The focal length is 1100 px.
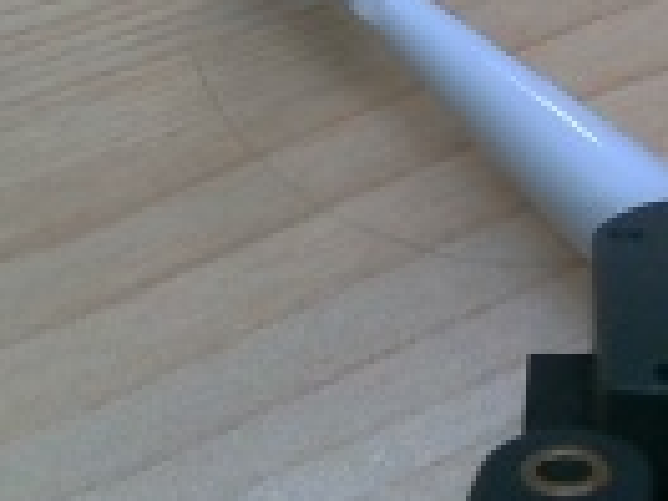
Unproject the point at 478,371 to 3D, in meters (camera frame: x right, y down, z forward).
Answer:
(0.016, 0.014, 0.123)

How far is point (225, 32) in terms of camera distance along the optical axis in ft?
0.49

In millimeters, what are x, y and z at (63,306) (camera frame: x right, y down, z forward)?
(-30, 6, 135)

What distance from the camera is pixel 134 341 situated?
0.13m

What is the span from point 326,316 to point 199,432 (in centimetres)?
1.9

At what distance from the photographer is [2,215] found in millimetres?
142

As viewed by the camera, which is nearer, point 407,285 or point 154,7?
point 407,285

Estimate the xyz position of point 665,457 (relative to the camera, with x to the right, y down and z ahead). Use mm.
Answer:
(23, 15, 75)

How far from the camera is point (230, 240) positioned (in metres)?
0.14

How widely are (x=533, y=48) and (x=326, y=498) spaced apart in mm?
63

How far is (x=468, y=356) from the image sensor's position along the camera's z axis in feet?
0.41

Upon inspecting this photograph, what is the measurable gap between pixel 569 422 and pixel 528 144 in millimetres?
48

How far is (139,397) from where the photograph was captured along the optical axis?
12.9 cm

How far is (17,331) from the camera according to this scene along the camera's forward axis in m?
0.14

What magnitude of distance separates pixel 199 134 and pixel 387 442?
0.153 feet

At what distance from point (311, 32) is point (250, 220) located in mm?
28

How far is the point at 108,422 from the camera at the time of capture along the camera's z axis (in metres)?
0.13

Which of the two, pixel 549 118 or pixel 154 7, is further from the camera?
pixel 154 7

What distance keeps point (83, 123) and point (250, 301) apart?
3.3 centimetres

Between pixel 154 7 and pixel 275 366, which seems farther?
pixel 154 7

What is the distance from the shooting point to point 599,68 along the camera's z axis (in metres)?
0.14
